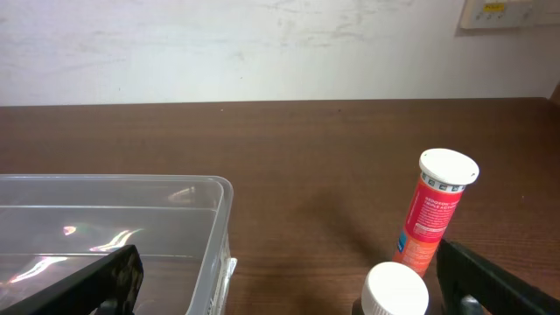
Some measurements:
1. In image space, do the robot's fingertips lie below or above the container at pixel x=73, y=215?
In the photo, the robot's fingertips are below the container at pixel x=73, y=215.
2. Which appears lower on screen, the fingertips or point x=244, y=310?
Point x=244, y=310 is lower in the photo.
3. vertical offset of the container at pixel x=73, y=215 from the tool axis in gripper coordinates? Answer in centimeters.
The up/down move of the end effector in its own frame that lines it up with the container at pixel x=73, y=215 is 8.0 cm down.
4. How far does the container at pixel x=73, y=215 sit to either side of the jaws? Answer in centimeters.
For the container at pixel x=73, y=215: 18.2 cm to the left.
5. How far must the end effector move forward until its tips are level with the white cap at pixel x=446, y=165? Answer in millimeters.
I'd say 86 mm.
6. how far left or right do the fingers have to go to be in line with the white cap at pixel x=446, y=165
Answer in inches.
4.1 in to the right to line up with the white cap at pixel x=446, y=165.
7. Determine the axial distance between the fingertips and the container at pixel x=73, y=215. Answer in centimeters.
Roughly 13.2 cm ahead of the tips.
